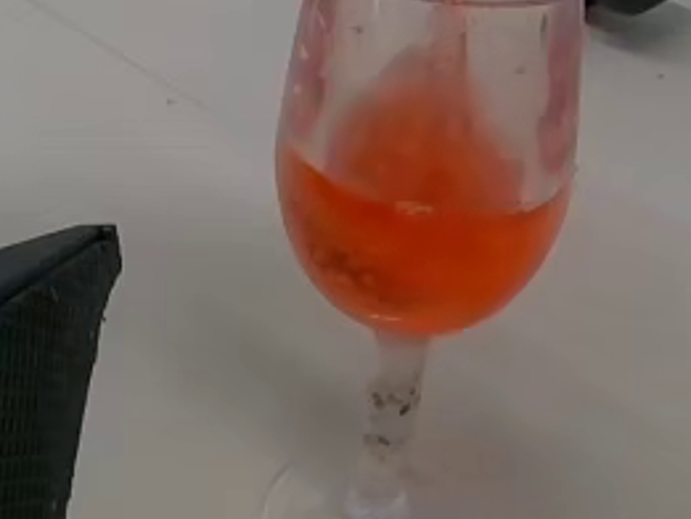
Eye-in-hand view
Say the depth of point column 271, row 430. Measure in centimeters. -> I'd say 33.2 centimeters.
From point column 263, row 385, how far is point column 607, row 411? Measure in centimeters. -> Just about 11.4 centimeters.
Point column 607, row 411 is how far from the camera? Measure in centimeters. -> Close to 35.0 centimeters.
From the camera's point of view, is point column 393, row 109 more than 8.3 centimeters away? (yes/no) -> yes
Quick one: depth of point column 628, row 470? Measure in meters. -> Point column 628, row 470 sits about 0.329 meters away.
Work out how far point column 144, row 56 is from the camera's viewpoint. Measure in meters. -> I'd say 0.543 meters.
